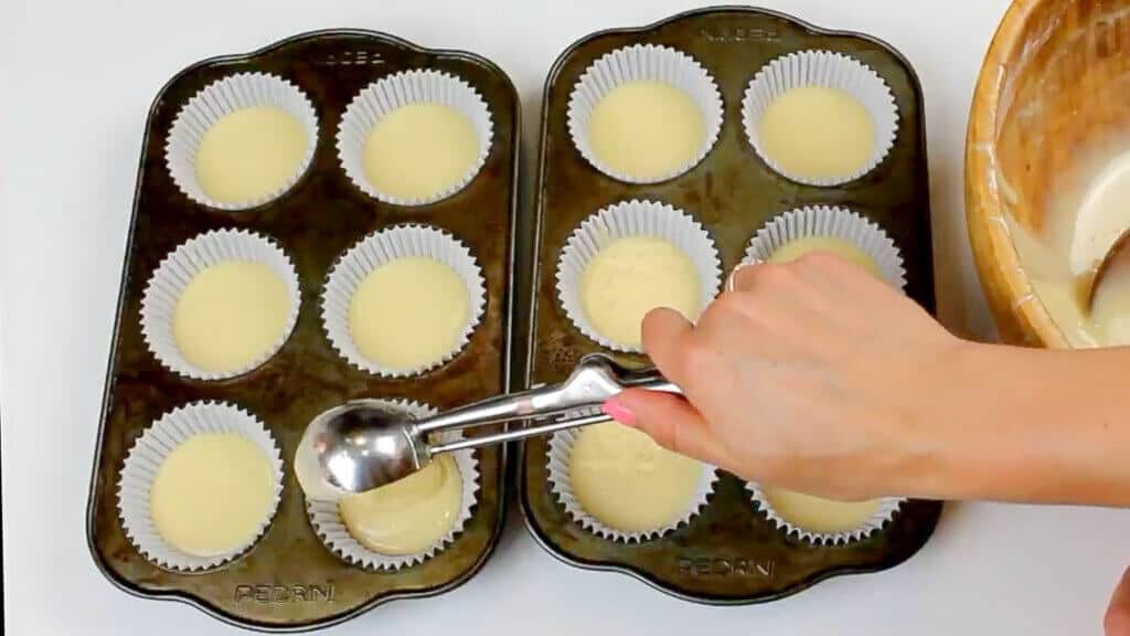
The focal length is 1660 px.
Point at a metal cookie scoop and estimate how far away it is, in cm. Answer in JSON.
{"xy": [406, 446], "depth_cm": 68.1}
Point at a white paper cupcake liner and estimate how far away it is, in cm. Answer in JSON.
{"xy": [394, 562], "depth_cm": 71.5}
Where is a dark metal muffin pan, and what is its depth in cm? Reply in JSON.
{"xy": [309, 357], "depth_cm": 75.4}
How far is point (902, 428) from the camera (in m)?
0.53
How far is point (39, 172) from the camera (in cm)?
82.4
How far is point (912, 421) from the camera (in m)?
0.53
